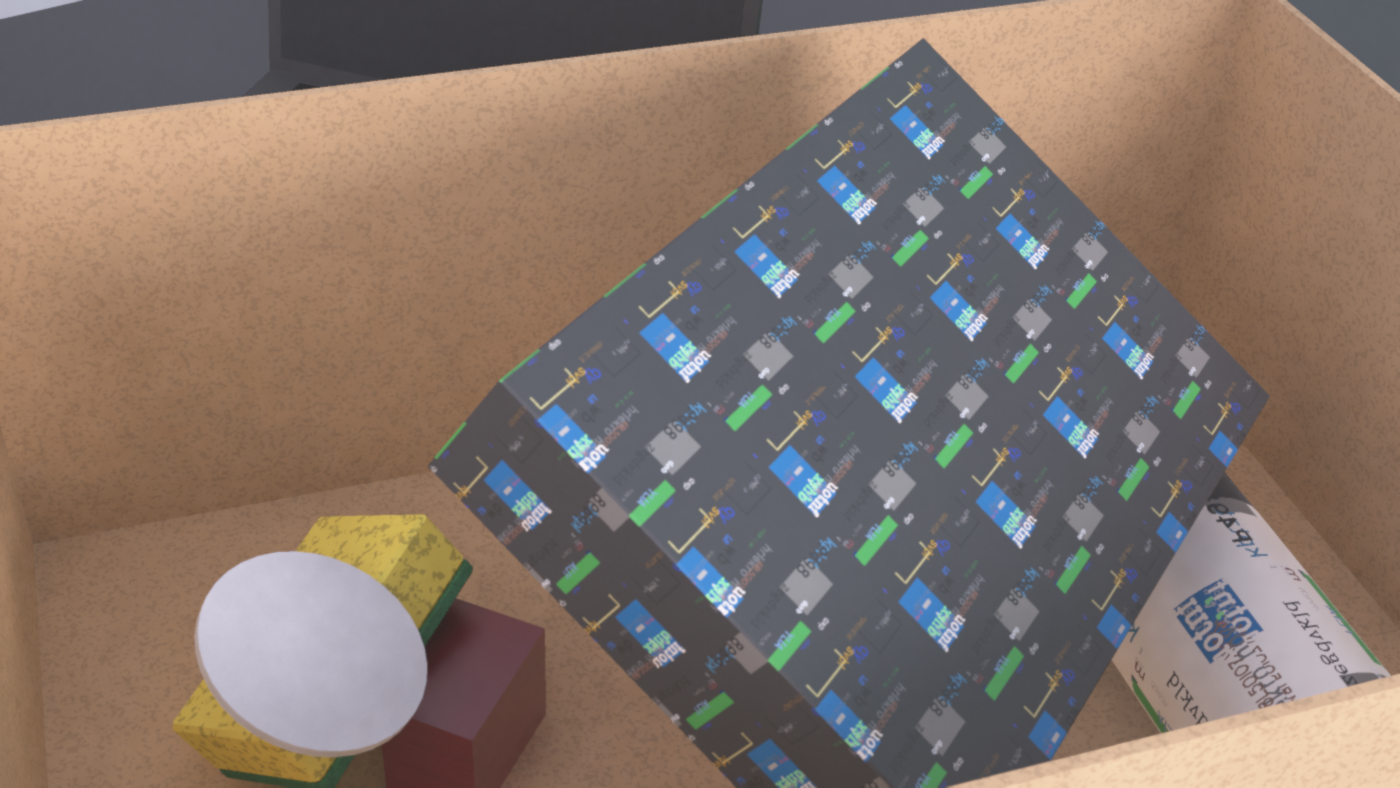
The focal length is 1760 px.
Compare the depth of the box located at column 866, row 452 and pixel column 260, row 89. Which is farther?
pixel column 260, row 89
How far away from the viewer does the block located at column 472, row 703 sit?
684 mm
Is the distance from the camera to the coaster located at column 310, row 654 smaller than the distance from the camera to pixel column 1374, row 747?
no
Could you estimate how far pixel column 381, row 582 is from the camera?
678 mm
depth from camera for pixel column 1386, row 276
778 mm
